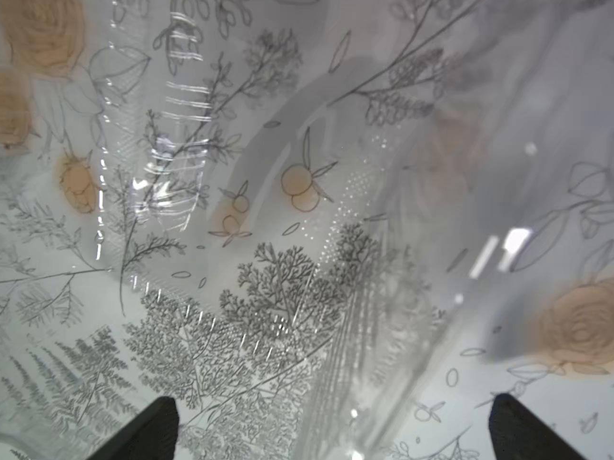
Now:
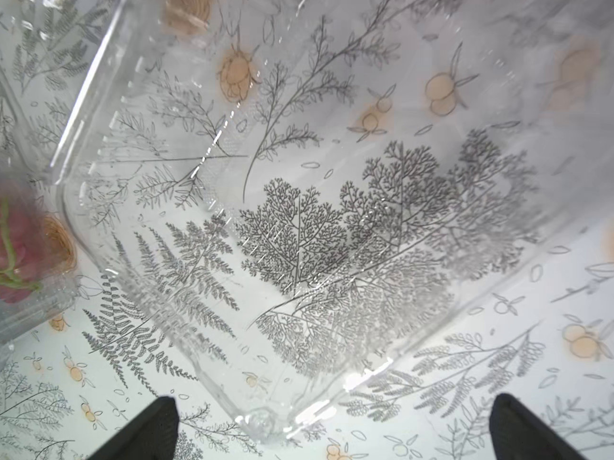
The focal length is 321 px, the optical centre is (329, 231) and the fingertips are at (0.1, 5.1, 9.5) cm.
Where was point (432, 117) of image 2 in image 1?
[297, 214]
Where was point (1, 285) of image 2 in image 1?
out of view
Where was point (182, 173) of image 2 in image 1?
[56, 290]
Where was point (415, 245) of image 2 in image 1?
[313, 353]
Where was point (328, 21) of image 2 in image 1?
[157, 116]
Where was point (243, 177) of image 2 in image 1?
[117, 290]
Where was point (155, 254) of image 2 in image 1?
[56, 375]
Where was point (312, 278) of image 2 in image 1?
[216, 390]
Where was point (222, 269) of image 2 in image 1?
[123, 385]
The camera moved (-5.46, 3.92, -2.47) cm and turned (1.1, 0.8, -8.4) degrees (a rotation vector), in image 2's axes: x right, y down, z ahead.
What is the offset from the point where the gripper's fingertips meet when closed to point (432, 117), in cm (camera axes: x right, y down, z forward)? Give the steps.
Match in image 1: (297, 214)
Lens distortion: small
Corrected for the turn = (297, 214) rotated by (-1.1, -0.8, 8.4) degrees = (295, 215)
Parallax in x = 295 − 432 = -137 px
Pixels from centre = 295 − 329 = -34 px
Depth = (focal length × move right − pixels from centre × move ahead) ÷ parallax = (321 × (-5.46) − (-34) × (-2.47)) ÷ (-137) = (-1752.66 − 83.98) ÷ (-137) = -1836.64 ÷ (-137) = 13.4 cm
Right of the camera ≈ 4.3 cm
Down from the camera ≈ -4.4 cm
From the fingertips = (right, down, depth) − fingertips = (4.3, -4.4, 13.4) − (0.1, 5.1, 9.5) = (4.2, -9.5, 3.9) cm
Between the fingers? no
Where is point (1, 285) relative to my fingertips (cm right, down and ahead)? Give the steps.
Match in image 1: out of view, so can't triangulate
Depth ≈ 19.8 cm
Right of the camera ≈ -20.3 cm
Down from the camera ≈ 3.1 cm
From the fingertips = (right, down, depth) − fingertips = (-20.3, 3.1, 19.8) − (0.1, 5.1, 9.5) = (-20.4, -2.0, 10.3) cm
Between the fingers? no
